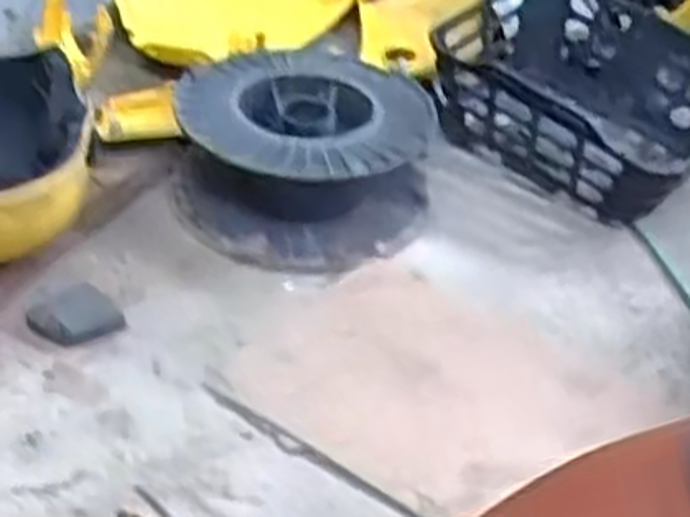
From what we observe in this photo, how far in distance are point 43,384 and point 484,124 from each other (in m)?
0.571

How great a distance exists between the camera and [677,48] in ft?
4.716

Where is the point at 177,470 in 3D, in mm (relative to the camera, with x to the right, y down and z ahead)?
(-133, 168, 926)

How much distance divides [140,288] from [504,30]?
1.872 ft

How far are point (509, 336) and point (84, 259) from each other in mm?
407

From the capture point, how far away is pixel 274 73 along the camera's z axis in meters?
1.244

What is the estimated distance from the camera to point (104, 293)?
1.078 m

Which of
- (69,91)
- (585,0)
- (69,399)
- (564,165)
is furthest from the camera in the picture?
(585,0)

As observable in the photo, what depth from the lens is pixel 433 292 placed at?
1133 mm

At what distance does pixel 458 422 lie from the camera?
100.1 cm

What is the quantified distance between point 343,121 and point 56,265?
31.4 cm

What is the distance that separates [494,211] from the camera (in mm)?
1260

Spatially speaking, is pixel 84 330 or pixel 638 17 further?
pixel 638 17

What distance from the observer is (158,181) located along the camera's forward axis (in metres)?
1.256

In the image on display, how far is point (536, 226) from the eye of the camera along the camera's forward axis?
1256 mm

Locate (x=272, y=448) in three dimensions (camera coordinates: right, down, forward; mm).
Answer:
(-59, 155, 955)

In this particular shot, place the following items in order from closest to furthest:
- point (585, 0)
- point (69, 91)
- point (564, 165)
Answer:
point (69, 91) → point (564, 165) → point (585, 0)

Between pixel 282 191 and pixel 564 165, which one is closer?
pixel 282 191

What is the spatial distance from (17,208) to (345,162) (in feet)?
0.992

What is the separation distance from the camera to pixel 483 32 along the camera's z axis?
135.1cm

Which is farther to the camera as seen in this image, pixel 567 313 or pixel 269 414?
pixel 567 313

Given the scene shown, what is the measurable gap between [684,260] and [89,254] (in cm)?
62.0

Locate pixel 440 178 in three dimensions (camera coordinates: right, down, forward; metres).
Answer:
(0.102, -0.085, 1.270)
